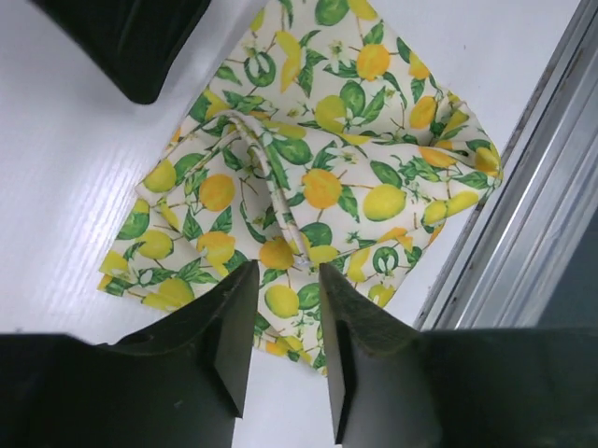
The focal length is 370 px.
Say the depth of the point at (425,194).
20 cm

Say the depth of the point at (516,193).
32 cm

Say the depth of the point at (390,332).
8 cm

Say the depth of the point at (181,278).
23 cm

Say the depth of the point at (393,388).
4 cm

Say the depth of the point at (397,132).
26 cm

